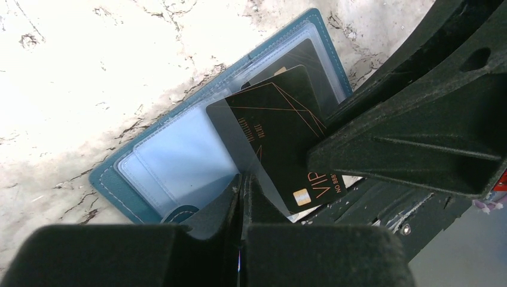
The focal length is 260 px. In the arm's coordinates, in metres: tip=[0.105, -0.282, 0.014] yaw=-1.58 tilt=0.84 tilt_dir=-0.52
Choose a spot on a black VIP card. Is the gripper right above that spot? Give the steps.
Black VIP card: pixel (273, 107)
Going straight down, the gripper lands at: (237, 175)
Error right in the picture ≈ 0.010 m
Error up in the picture ≈ 0.040 m
Picture right, in the arm's axes = (cos(yaw), sin(yaw)) = (cos(-1.58), sin(-1.58)) = (-0.009, -1.000)
Picture up, in the arm's axes = (-sin(yaw), cos(yaw)) = (1.000, -0.009)
Move = error right · picture right + error up · picture up = 0.010 · (-0.009, -1.000) + 0.040 · (1.000, -0.009) = (0.040, -0.010) m
New position = tip + move = (0.105, -0.282) + (0.040, -0.010) = (0.145, -0.292) m
Length of the move = √(0.040² + (-0.010)²) = 0.041 m
Lined up (within 0.02 m)? 0.041 ≥ 0.02, so no
